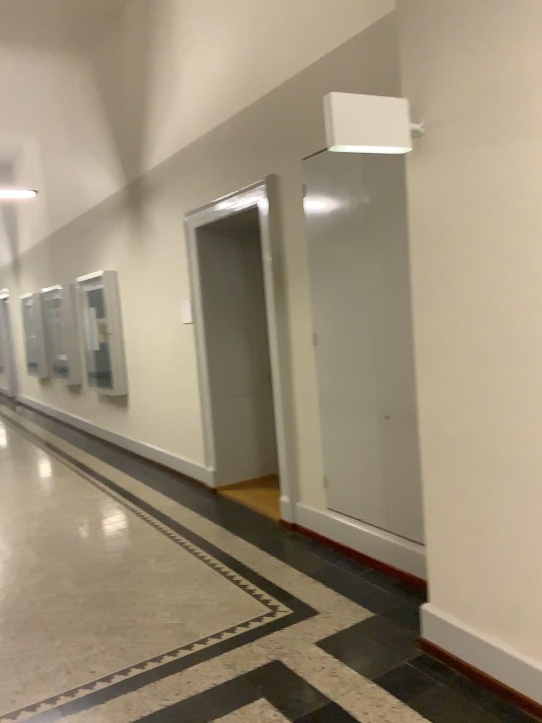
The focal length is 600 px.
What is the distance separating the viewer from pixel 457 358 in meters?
2.42

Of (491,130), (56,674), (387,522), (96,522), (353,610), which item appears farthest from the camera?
(96,522)

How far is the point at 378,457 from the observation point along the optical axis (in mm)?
3572

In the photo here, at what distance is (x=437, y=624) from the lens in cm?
264

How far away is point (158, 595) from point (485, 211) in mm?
2657

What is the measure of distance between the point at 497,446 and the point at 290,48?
2905mm

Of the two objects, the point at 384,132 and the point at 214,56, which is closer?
the point at 384,132

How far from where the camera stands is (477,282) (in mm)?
2291

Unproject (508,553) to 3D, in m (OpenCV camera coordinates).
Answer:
(0.90, 0.76, 2.29)

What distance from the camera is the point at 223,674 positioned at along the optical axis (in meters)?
2.63

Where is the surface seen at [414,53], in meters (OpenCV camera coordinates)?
(0.60, -1.24, 2.49)

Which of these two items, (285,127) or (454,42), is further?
(285,127)

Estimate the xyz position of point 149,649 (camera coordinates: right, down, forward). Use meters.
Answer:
(-0.57, 1.41, 2.88)

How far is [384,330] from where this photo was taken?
11.1 ft

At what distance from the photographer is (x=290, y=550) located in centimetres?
392

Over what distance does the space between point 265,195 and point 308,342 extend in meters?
1.11

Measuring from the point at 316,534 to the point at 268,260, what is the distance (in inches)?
76.7

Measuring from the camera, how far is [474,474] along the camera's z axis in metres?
2.39

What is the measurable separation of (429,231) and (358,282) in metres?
1.07

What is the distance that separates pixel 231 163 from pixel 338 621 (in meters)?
3.37

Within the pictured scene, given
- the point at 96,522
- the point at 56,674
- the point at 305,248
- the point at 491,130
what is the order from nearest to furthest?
the point at 491,130 → the point at 56,674 → the point at 305,248 → the point at 96,522

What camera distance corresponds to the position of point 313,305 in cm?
401
